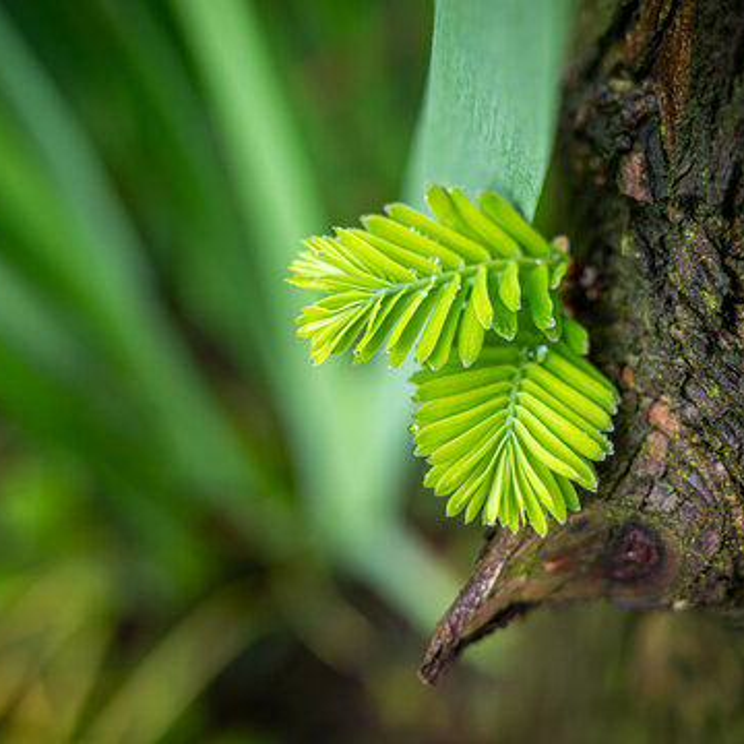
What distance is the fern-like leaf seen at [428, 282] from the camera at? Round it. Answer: Looks like 3 in.
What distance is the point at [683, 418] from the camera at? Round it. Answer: Looks like 3 in.
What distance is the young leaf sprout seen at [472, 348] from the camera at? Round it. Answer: Looks like 3 in.
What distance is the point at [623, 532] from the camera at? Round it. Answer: Looks like 4 in.
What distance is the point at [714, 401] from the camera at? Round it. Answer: Looks like 3 in.
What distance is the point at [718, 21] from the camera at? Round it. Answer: Looks like 3 in.
